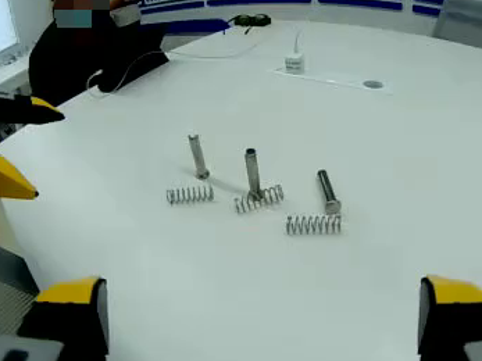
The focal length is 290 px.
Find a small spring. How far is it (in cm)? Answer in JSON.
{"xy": [297, 224], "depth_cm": 26.6}
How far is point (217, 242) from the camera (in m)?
0.26
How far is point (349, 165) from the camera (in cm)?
34.0
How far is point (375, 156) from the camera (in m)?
0.35
